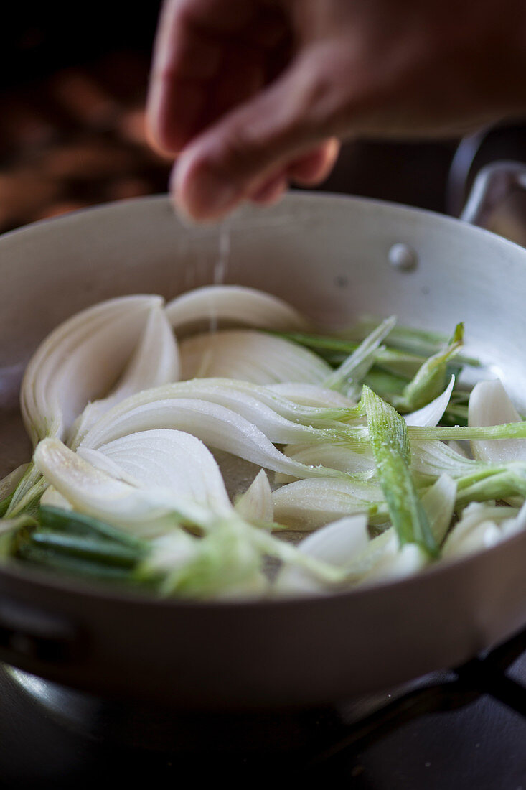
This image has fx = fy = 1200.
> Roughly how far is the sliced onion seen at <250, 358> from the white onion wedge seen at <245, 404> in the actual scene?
Around 2.6 inches.
